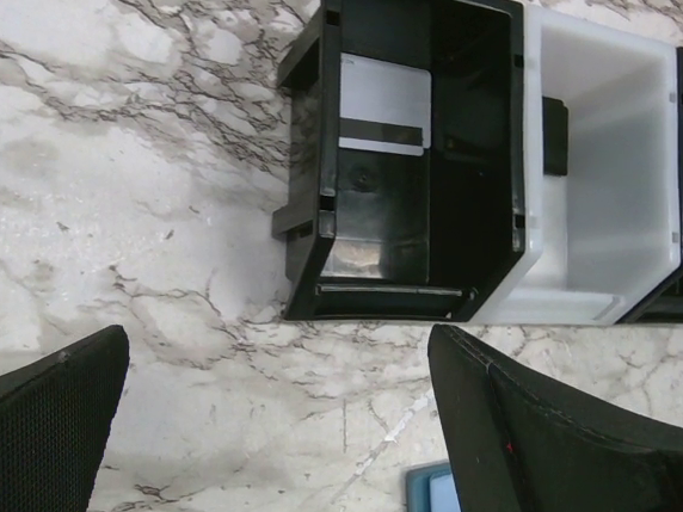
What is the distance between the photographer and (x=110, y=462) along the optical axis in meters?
0.263

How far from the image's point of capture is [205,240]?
293 millimetres

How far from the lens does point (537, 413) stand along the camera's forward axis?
86mm

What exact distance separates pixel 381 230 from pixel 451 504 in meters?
0.182

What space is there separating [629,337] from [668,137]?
0.164 metres

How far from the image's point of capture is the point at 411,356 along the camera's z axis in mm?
342

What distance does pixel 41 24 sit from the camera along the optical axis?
0.874 feet

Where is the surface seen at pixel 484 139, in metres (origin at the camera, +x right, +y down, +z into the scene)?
(0.082, -0.067, 0.307)

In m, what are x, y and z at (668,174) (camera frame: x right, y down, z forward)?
(0.202, -0.050, 0.336)

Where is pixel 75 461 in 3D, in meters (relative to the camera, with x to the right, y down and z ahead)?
(-0.058, 0.045, 0.107)

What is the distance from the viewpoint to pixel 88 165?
0.271m

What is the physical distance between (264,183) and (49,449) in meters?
0.230

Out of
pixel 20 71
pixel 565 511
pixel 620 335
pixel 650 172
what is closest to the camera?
pixel 565 511

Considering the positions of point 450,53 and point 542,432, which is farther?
point 450,53

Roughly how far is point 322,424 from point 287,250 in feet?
0.357

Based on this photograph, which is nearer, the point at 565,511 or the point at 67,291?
the point at 565,511

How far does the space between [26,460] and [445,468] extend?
0.300 m

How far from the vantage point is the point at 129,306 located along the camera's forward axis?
0.274 meters

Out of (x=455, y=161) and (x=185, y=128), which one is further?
(x=455, y=161)

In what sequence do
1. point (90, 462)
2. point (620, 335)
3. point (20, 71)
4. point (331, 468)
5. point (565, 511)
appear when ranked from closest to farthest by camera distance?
1. point (565, 511)
2. point (90, 462)
3. point (20, 71)
4. point (331, 468)
5. point (620, 335)

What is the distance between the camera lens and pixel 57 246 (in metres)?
0.261

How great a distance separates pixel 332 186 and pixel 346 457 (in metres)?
0.176

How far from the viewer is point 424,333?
1.140 feet
